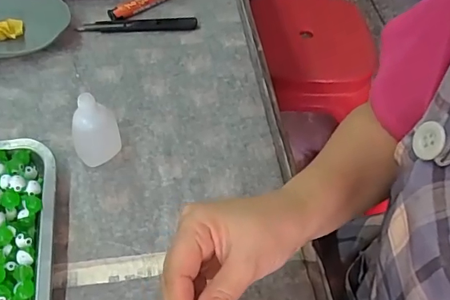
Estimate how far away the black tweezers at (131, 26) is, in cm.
52.7
